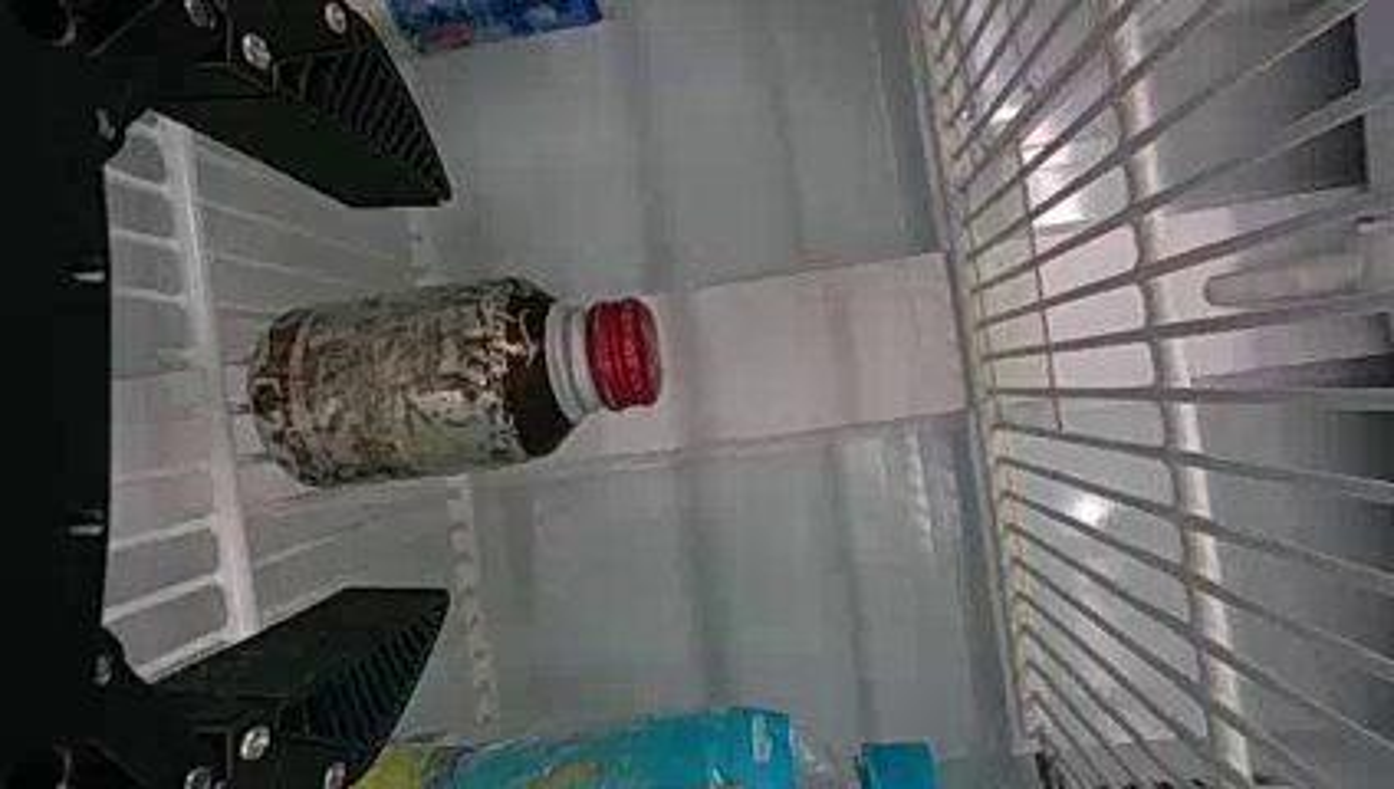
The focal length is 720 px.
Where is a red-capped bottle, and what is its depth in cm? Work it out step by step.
Position in the image: (432, 382)
Edge pixels: (442, 286), (468, 468)
Span in pixels = sqrt((468 - 442)^2 + (468 - 286)^2) = 184 px
True span ≈ 6.0 cm
Distance from the camera = focal length * true span / span in pixels = 720 * 6.0 / 184 = 23.5 cm
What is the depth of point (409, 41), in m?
0.243
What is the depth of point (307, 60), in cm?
12.6
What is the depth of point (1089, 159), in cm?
35.7
